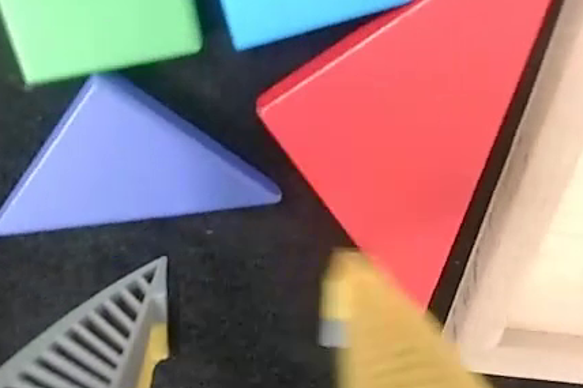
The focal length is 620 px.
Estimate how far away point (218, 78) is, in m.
0.134
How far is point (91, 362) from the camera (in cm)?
9.7
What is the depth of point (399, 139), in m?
0.131
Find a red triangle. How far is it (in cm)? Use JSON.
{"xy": [439, 101], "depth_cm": 12.7}
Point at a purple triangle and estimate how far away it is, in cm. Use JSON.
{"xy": [119, 162], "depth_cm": 13.5}
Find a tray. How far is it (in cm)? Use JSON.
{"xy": [582, 259], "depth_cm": 14.9}
